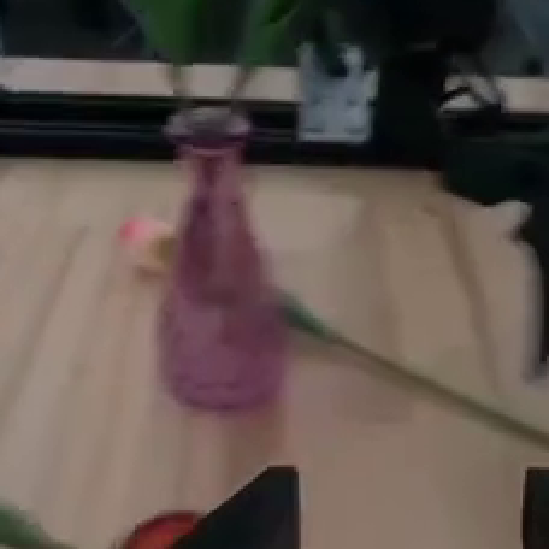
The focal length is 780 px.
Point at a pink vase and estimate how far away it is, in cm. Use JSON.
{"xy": [220, 316], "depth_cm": 38.9}
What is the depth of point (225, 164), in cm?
34.5
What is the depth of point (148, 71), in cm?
69.5
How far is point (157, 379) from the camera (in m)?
0.426
